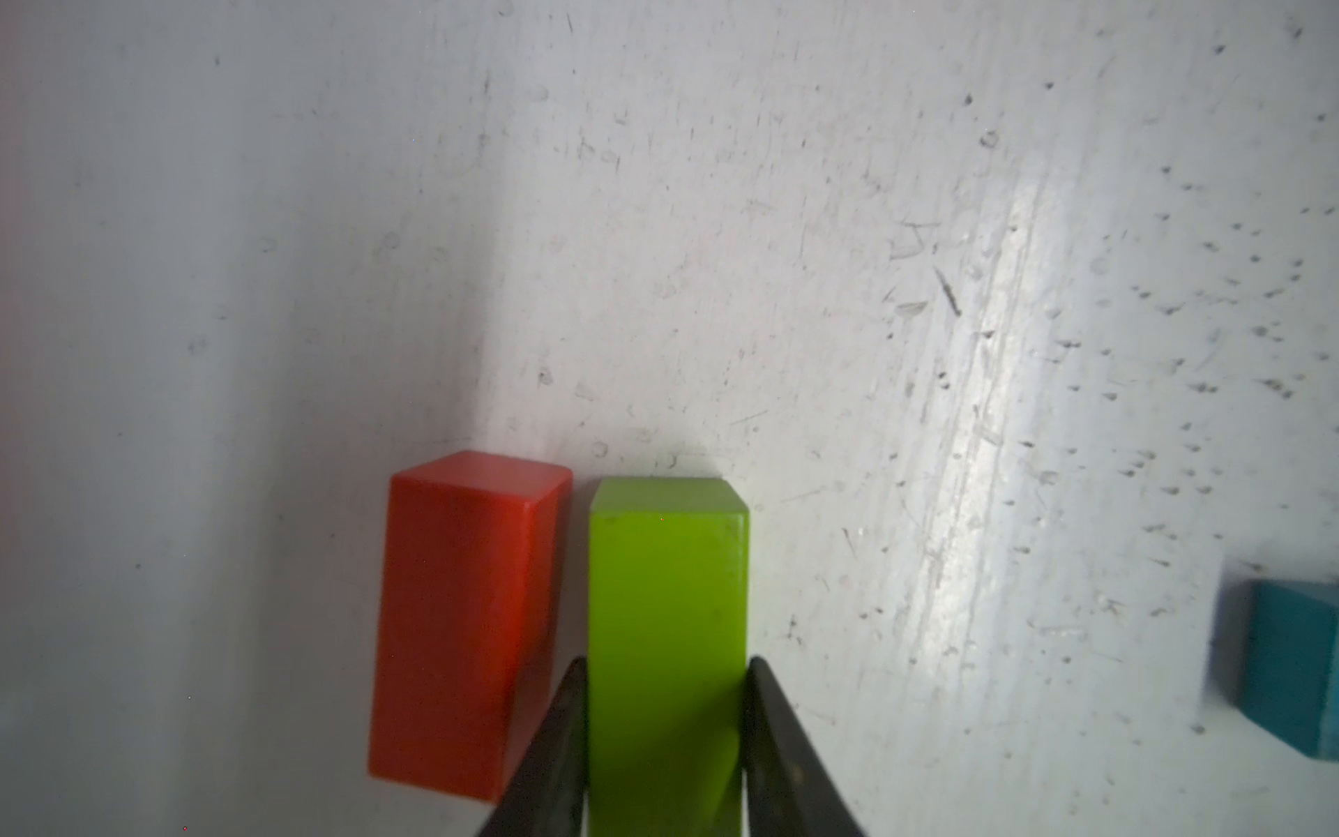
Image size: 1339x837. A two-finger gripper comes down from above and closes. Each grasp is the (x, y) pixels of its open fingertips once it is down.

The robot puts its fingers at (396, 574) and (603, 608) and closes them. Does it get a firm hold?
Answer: Yes

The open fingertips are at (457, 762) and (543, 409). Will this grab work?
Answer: Yes

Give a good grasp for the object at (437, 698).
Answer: [[427, 403], [560, 769]]

